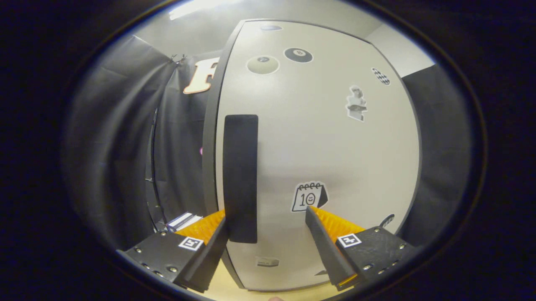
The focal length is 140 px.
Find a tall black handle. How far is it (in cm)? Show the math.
Pixel: (240, 175)
Edges: (222, 178), (256, 179)
Apparent size = sqrt((256 - 222)^2 + (179 - 178)^2) = 34 px
True size: about 2.9 cm
Depth = focal length * true size / apparent size = 140 * 2.9 / 34 = 11.9 cm
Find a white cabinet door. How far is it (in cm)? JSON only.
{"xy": [318, 137], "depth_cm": 14.3}
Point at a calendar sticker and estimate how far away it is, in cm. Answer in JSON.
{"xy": [309, 196], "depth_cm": 14.4}
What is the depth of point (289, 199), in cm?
14.3
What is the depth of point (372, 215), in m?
0.146
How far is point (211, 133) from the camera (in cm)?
14.6
